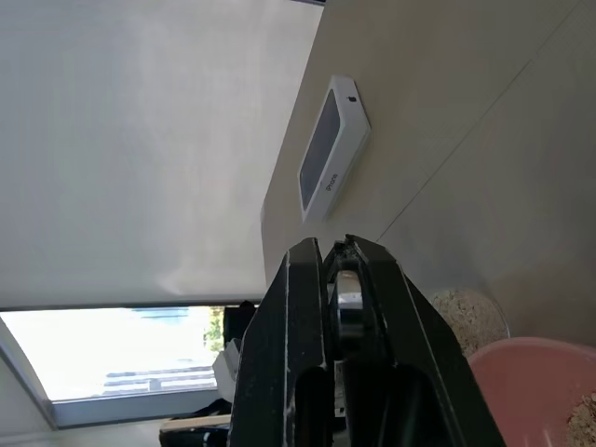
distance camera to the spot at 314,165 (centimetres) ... 49.0
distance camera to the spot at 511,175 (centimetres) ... 22.1
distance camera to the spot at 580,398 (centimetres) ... 17.1
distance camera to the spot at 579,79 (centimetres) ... 18.3
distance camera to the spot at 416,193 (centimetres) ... 31.3
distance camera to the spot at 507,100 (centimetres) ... 22.4
